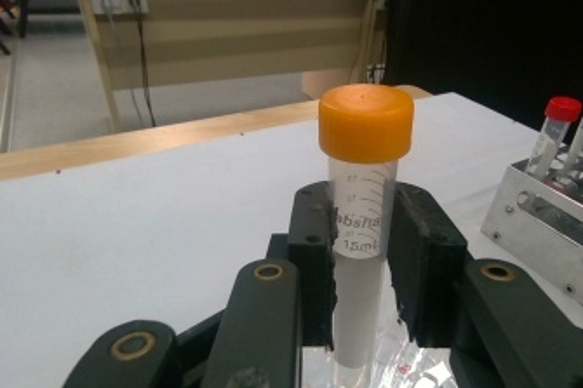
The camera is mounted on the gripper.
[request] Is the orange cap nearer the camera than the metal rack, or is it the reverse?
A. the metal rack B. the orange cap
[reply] B.
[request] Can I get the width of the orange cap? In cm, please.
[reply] 1.9 cm
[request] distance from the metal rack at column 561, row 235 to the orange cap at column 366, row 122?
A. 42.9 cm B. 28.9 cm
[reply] B.
